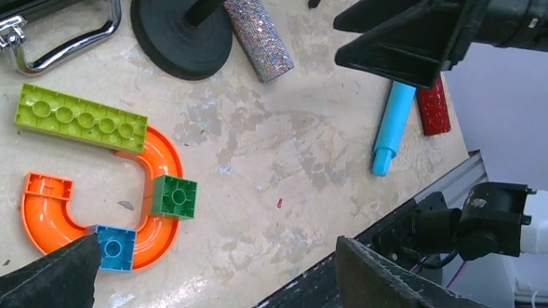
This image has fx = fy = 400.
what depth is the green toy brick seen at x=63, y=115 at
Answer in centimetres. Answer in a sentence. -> Seen from the camera, the green toy brick seen at x=63, y=115 lies at a depth of 30.4 centimetres.
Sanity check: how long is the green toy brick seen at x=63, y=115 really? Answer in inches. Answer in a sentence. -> The maximum extent of the green toy brick seen at x=63, y=115 is roughly 3.7 inches.
